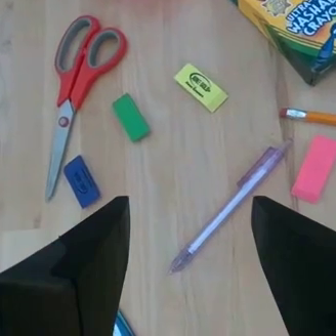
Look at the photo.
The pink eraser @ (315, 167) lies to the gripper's right.
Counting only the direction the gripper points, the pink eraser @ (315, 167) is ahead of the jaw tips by 136 mm.
